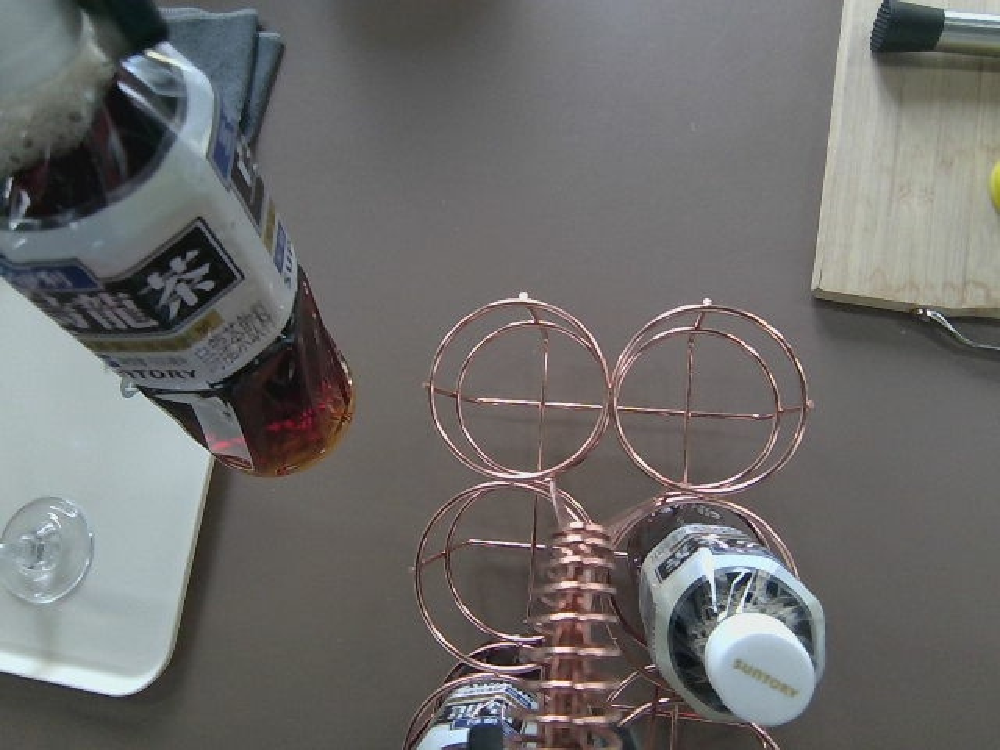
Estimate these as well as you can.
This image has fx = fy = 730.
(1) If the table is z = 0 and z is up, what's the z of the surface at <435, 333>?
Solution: It's 0.0cm up.
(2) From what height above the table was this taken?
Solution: The camera is at 46.7cm.
